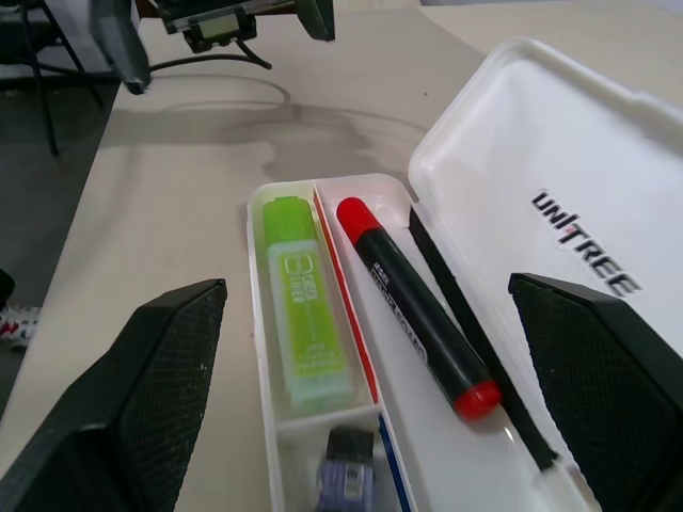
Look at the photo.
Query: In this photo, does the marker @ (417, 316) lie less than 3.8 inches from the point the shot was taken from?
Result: no
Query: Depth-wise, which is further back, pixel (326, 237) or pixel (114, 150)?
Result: pixel (114, 150)
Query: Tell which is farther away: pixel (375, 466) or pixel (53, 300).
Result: pixel (53, 300)
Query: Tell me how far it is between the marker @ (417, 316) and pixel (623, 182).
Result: 3.6 inches
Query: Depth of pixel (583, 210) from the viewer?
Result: 6.2 inches
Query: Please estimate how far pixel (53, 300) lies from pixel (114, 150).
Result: 5.5 inches
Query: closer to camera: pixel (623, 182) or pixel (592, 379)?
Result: pixel (592, 379)
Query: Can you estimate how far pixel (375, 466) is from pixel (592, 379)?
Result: 3.7 inches
